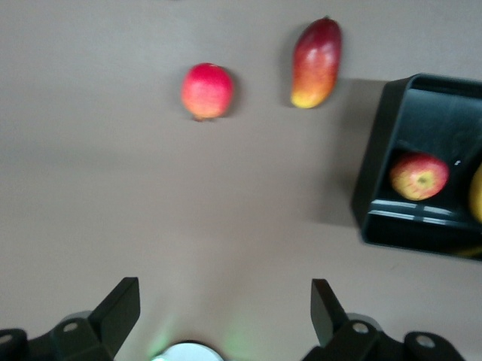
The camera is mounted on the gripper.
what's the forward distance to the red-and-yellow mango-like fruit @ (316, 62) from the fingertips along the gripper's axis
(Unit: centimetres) Around 24.7 cm.
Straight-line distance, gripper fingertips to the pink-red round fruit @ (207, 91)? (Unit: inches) Around 12.2 in.
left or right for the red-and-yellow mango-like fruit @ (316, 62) Right.
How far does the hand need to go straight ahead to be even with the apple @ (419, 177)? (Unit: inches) Around 10.6 in.
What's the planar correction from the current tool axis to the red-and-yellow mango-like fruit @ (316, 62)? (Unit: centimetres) 10.9 cm to the right / 20.5 cm up.
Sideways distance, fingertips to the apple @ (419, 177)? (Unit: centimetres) 27.1 cm to the right.
